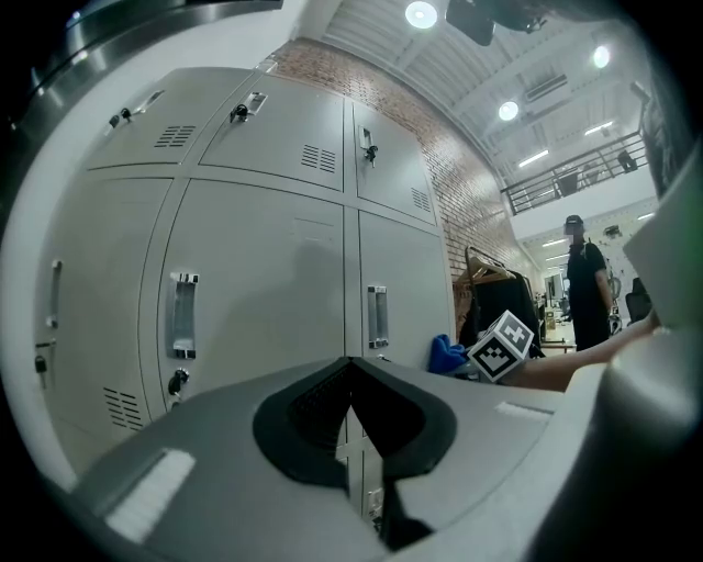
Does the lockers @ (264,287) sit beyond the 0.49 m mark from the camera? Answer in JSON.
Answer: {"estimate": false}
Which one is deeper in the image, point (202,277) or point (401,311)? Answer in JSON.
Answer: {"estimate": "point (401,311)"}
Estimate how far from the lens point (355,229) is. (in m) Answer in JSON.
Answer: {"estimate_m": 0.291}
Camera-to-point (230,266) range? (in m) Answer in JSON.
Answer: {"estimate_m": 0.187}
